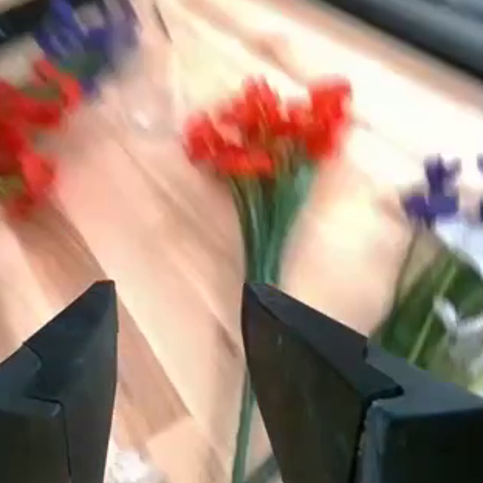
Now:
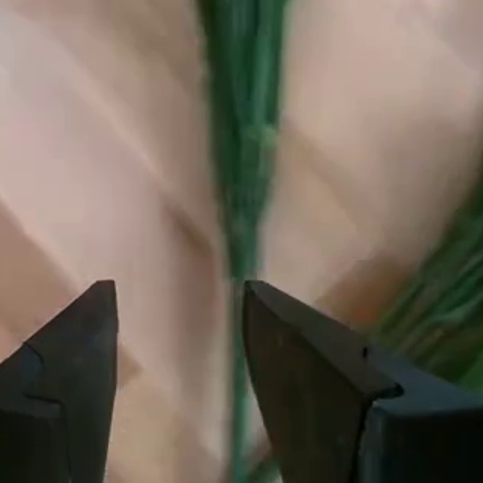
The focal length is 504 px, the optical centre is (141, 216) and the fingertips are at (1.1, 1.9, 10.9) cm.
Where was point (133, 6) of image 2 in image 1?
[214, 239]
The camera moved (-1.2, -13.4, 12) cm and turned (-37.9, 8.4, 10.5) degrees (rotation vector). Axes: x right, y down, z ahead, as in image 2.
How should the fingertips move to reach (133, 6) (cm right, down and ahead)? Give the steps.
Match in image 1: (214, 239)
Lens distortion: small
With the camera's turn undone = (214, 239) rotated by (37.9, -8.4, -10.5) degrees = (112, -148)
Disparity in y = -148 - 6 = -154 px
Pixels from centre = -148 - 216 = -364 px
Depth = (focal length * move down - pixels from centre * move ahead) / disparity = (504 * (-13.4) - (-364) * 12) / (-154) = (-6753.6 - (-4368)) / (-154) = -2385.6 / (-154) = 15.5 cm
Right of the camera = (x - centre x) * depth / focal length = (133 - 141) * 15.5 / 504 = -0.2 cm
Down from the camera = (y - centre y) * depth / focal length = (6 - 216) * 15.5 / 504 = -6.5 cm
Offset = (right, down, depth) - fingertips = (-0.2, -6.5, 15.5) - (1.1, 1.9, 10.9) = (-1.3, -8.4, 4.6) cm
Is that point where the fingertips would close? no
